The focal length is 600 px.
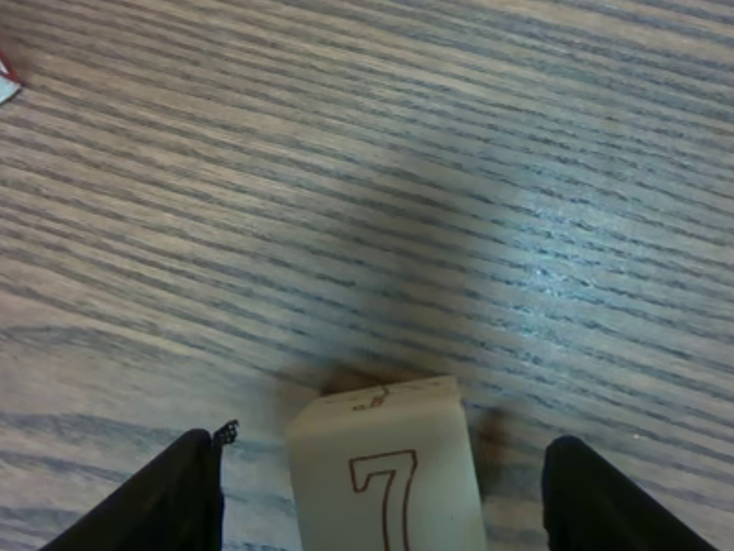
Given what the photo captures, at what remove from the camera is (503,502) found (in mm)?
124

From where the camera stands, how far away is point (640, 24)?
125 millimetres

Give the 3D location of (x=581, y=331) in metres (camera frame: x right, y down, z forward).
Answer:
(0.045, 0.012, 0.124)

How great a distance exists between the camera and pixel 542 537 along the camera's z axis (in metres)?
0.123

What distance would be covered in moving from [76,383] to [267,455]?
0.148ft

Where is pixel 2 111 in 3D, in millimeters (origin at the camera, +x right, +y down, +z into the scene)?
(-84, -38, 140)

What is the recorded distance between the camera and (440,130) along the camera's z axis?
0.129 metres

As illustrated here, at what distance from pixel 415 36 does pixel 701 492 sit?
114 mm

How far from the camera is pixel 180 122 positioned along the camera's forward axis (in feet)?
0.444

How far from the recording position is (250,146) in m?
0.133

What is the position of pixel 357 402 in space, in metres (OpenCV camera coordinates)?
(-0.001, 0.022, 0.107)

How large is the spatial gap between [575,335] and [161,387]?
89 millimetres

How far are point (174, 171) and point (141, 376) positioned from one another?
46mm

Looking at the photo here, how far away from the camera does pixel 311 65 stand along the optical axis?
0.133 meters

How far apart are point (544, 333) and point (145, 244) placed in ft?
0.292

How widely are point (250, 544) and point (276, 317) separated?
0.048 metres

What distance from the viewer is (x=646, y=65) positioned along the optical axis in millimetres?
125

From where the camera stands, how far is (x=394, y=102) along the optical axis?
130 mm
